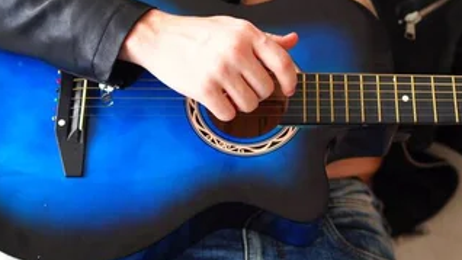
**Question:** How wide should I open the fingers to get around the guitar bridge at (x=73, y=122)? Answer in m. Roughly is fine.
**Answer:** 0.03 m

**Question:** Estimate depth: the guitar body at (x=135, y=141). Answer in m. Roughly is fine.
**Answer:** 0.99 m

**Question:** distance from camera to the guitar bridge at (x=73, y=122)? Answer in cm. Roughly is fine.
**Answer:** 98 cm

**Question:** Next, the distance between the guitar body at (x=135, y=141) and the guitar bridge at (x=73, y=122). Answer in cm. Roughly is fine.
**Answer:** 7 cm

